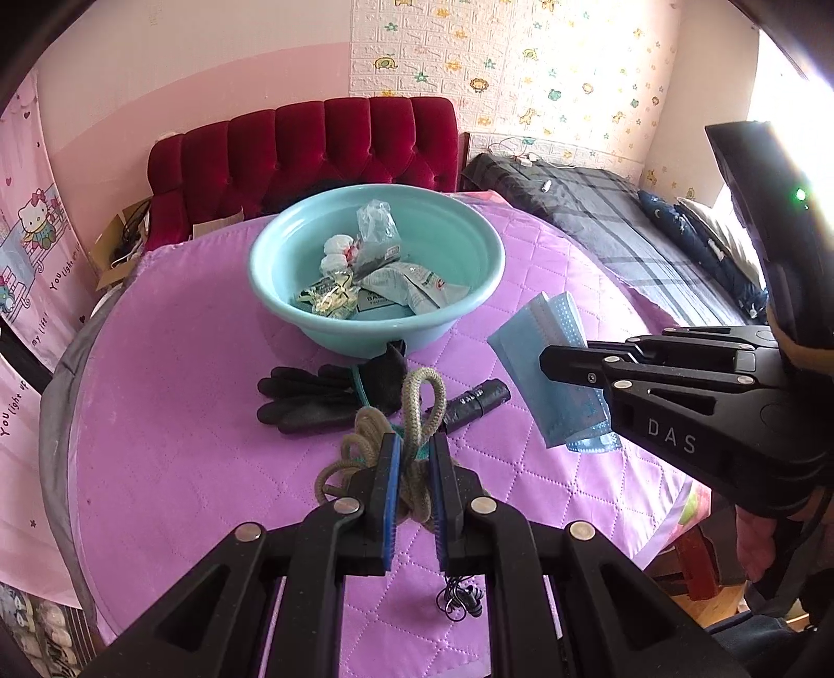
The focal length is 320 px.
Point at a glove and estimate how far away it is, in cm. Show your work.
Pixel: (308, 403)
Endpoints: (327, 364), (341, 427)
Size in the image = √((341 − 327)² + (427 − 364)²) = 65 px
Physical size ≈ 6.0 cm
Distance from the camera = focal length × physical size / size in the image = 320 × 6.0 / 65 = 29.5 cm
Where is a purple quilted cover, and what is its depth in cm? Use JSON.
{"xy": [172, 457], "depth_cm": 24.8}
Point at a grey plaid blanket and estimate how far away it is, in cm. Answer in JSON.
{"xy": [592, 205], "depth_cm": 115.8}
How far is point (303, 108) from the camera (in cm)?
86.1
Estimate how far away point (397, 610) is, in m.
0.199
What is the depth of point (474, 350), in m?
0.354
